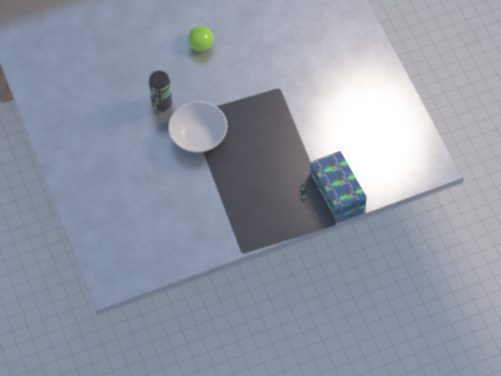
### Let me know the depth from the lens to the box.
15 ft

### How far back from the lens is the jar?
16 ft

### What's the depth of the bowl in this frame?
16 ft

